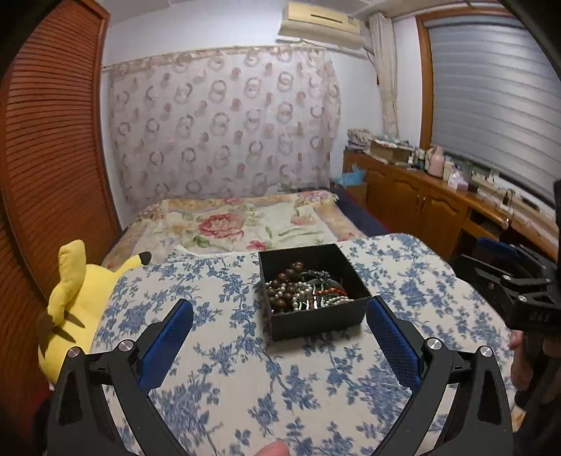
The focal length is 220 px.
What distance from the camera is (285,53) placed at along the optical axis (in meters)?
1.512

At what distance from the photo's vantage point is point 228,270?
1.237 feet

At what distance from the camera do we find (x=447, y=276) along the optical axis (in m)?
0.341

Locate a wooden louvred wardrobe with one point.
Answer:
(49, 157)

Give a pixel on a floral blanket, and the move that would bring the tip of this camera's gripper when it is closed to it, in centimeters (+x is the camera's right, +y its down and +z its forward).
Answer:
[238, 220], offset (-23.4, -13.6, 105.5)

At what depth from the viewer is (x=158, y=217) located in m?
1.120

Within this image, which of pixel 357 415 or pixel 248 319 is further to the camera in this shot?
pixel 248 319

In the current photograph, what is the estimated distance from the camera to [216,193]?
205.9 cm

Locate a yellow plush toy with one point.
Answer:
(74,301)

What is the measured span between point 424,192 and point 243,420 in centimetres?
161.7

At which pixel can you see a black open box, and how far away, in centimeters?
(318, 321), 24.5 centimeters

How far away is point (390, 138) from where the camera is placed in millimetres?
1652

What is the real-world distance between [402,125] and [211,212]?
1977mm

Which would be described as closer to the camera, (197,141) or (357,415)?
(357,415)

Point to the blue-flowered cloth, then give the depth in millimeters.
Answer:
[245, 367], 219 millimeters

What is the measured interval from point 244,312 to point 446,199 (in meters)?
1.428

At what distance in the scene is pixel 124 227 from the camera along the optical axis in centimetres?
185.0

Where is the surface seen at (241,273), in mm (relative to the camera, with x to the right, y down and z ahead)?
(-67, 60, 371)

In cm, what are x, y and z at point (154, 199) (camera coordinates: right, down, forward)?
(-126.7, -39.6, 189.1)

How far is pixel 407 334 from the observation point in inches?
2.82

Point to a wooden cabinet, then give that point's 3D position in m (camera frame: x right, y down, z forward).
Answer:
(431, 195), at (1.046, -0.296, 1.207)

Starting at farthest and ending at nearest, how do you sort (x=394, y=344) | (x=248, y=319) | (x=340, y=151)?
1. (x=340, y=151)
2. (x=248, y=319)
3. (x=394, y=344)

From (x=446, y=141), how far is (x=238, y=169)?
6.523 feet
